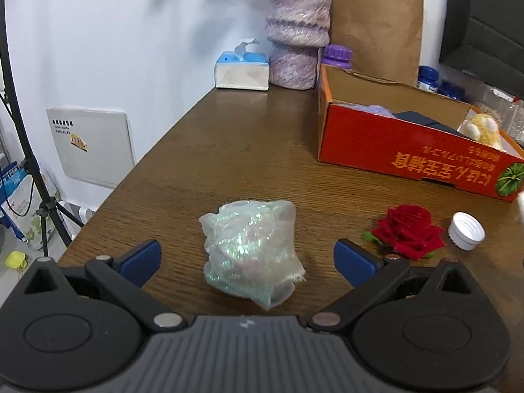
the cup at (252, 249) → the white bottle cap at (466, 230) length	20.9 centimetres
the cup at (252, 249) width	5.0 centimetres
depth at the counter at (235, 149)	31.4 centimetres
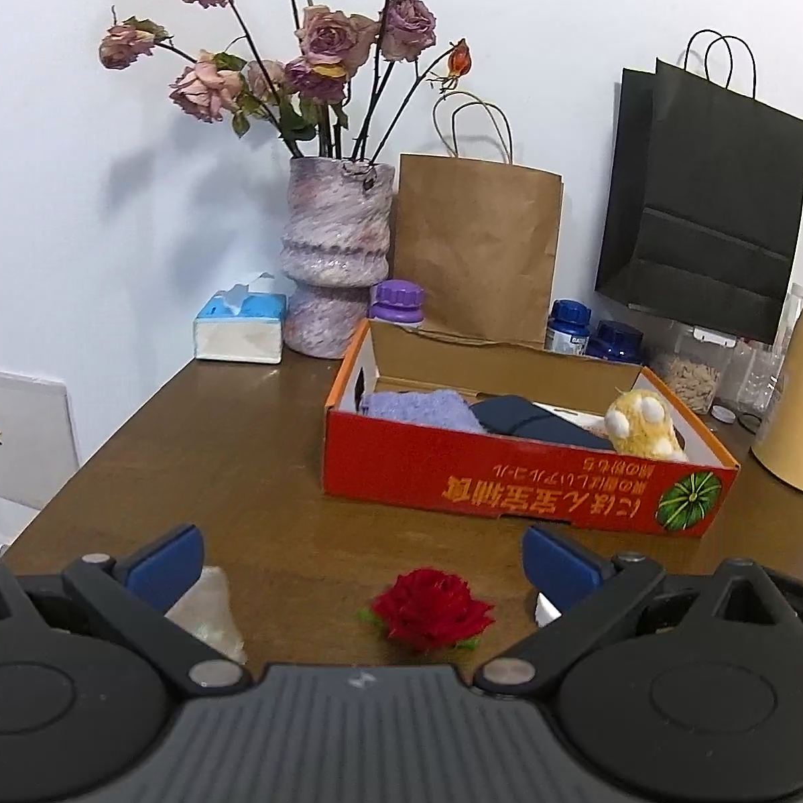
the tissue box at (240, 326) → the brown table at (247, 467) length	22.2 centimetres
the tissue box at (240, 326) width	10.3 centimetres
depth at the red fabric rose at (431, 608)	23.3 centimetres
